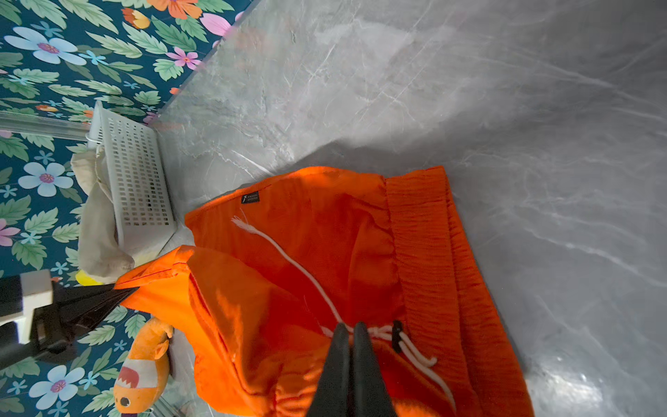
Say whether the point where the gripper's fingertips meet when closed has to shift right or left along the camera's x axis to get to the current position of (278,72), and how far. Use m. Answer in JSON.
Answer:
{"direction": "left", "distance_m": 0.095}

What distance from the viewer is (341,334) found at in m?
0.083

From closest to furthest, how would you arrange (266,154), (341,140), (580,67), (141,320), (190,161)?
(580,67) < (341,140) < (266,154) < (190,161) < (141,320)

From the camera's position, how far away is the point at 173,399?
60.0 cm

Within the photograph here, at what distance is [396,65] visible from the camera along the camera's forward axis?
0.711 feet

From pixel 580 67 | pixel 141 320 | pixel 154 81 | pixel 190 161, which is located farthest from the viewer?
pixel 141 320

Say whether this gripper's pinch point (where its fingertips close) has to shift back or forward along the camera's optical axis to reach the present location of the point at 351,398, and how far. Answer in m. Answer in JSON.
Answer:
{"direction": "back", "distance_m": 0.030}

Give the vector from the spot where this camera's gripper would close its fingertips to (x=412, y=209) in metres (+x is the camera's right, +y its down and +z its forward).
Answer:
(0.054, -0.044, 0.101)

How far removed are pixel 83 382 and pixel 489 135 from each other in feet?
3.532

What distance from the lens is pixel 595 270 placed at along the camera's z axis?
144 millimetres

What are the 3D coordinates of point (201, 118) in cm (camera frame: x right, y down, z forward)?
(-29.0, -15.3, 45.6)

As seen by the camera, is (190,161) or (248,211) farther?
(190,161)

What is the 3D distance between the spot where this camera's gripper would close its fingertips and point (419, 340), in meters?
0.115

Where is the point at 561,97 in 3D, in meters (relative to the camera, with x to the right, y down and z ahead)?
(0.137, -0.063, 0.151)

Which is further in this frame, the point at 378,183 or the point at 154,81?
the point at 154,81

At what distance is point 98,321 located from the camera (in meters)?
0.348

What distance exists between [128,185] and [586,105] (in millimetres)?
704

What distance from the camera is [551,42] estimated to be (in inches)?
6.01

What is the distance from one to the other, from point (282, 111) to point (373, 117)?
144 mm

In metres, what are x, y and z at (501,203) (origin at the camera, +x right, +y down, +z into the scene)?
(0.112, 0.001, 0.172)

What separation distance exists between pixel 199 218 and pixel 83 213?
0.791ft

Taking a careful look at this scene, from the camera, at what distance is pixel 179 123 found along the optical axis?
0.519m

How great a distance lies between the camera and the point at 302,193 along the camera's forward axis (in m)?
0.274

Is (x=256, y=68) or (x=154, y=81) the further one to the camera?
(x=154, y=81)

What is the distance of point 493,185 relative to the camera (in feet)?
0.573

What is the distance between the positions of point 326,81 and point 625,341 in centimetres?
30.9

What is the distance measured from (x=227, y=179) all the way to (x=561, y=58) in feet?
1.431
